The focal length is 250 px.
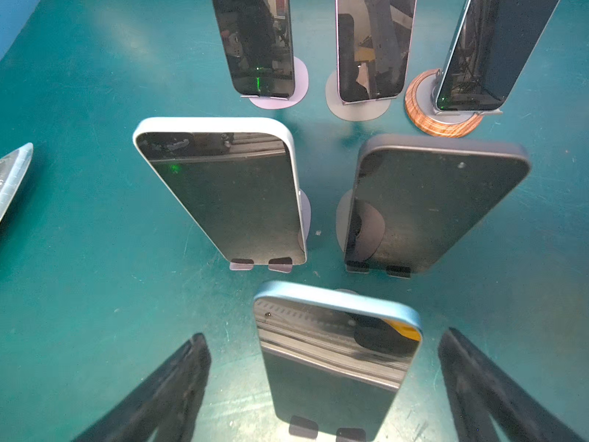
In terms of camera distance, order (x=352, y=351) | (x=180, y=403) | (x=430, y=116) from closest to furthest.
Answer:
1. (x=180, y=403)
2. (x=352, y=351)
3. (x=430, y=116)

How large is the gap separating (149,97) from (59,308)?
0.25 meters

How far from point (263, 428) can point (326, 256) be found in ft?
0.48

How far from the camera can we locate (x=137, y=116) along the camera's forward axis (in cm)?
33.6

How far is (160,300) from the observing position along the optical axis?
269mm

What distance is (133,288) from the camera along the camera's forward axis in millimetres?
276

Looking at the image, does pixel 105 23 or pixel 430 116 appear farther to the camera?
pixel 105 23

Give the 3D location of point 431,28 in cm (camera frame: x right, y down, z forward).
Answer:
(19.2, -25.0, 31.0)

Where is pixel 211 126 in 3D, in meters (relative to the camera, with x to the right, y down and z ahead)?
(-0.034, -0.037, 0.105)

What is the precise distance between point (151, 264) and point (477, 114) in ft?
1.28

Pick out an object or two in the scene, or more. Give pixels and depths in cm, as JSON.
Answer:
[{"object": "white-cased phone", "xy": [224, 191], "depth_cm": 13.9}, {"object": "blue-cased phone", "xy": [335, 367], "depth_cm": 12.6}]

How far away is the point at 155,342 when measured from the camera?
0.848 feet

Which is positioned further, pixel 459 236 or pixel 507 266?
pixel 507 266

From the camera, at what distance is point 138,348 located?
0.852 ft

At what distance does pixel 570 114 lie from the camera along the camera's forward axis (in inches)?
9.78

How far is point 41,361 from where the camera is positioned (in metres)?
0.27

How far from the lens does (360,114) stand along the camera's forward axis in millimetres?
291

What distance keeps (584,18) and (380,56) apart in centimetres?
33.3
